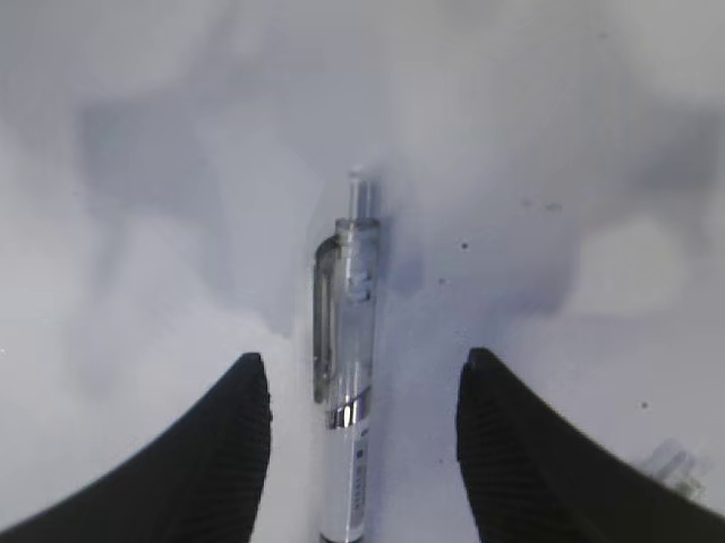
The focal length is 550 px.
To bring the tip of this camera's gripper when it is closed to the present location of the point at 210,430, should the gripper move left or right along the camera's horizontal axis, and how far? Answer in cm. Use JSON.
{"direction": "left", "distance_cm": 2.2}

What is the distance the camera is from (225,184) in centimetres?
13.9

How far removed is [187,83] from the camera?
5.30 inches

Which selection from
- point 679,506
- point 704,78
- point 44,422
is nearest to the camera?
point 679,506

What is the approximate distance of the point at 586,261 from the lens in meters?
0.140

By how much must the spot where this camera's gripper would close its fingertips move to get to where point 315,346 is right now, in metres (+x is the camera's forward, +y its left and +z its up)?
(0.021, 0.011, 0.001)

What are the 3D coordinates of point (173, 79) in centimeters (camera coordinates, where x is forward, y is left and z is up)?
(13.5, 4.6, 4.1)

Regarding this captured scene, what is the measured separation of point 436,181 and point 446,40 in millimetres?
33

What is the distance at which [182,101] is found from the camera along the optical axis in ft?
0.445

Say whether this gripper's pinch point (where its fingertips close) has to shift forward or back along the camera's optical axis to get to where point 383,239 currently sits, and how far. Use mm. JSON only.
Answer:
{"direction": "forward", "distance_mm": 20}

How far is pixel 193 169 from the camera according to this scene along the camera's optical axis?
0.455 ft

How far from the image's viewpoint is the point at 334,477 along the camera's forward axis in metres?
0.149

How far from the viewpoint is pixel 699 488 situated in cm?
15.1

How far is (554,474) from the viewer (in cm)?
7.3

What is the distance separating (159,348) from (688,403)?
14.0cm

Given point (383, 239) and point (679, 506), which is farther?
point (383, 239)

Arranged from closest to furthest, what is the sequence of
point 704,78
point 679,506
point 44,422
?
point 679,506 → point 704,78 → point 44,422

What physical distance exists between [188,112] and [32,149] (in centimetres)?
4.1

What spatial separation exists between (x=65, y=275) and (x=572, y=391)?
13.6 centimetres

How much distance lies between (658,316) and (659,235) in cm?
2.1

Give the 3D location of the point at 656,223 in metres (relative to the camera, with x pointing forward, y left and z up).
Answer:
(0.137, -0.072, 0.006)

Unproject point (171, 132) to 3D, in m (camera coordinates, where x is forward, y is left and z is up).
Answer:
(0.137, 0.047, 0.029)

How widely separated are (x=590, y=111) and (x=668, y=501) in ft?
0.304

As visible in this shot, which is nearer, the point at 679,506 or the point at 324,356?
the point at 679,506

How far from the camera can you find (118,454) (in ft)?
0.511

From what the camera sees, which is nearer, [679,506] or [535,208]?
[679,506]

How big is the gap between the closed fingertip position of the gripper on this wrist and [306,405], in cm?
3.7
